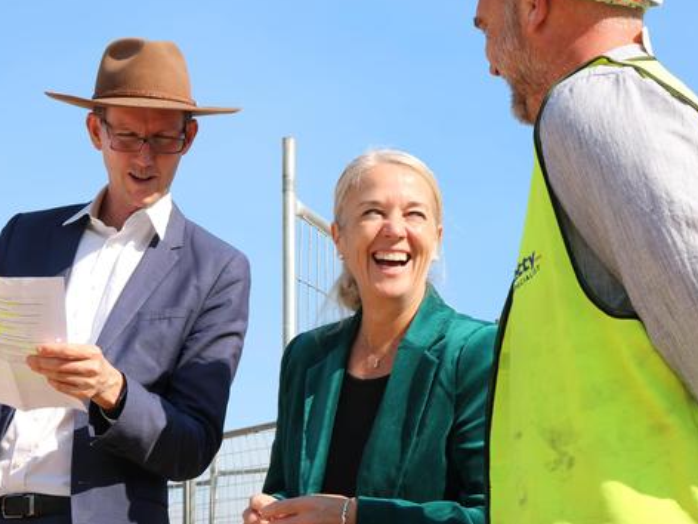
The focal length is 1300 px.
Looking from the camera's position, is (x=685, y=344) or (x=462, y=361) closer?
(x=685, y=344)

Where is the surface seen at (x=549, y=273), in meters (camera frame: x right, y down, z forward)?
(0.36, 0.02, 2.33)

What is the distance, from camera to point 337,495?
12.2ft

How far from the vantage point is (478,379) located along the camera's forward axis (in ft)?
12.3

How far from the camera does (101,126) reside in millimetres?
4525

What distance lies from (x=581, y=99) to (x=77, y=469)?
2.18m

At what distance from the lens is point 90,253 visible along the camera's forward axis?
14.4 feet

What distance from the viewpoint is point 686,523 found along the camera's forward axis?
2.10 m

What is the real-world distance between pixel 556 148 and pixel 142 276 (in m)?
2.19

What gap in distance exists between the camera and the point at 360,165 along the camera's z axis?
421cm

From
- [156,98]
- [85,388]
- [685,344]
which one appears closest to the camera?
[685,344]

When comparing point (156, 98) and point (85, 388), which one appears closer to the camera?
point (85, 388)

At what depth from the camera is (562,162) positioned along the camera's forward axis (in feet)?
7.60

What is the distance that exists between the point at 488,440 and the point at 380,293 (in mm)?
1542

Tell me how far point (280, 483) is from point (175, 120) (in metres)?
1.32

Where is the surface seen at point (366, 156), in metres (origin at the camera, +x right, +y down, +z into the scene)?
(0.06, -0.34, 4.25)

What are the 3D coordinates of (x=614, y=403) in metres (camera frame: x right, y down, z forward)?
(0.44, 0.24, 2.18)

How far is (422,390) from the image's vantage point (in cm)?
373

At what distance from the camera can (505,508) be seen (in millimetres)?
2359

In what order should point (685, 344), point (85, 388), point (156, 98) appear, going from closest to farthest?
point (685, 344)
point (85, 388)
point (156, 98)

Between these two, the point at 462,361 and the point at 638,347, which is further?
the point at 462,361

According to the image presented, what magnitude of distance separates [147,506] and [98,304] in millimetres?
689

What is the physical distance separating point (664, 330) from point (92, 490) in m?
2.20
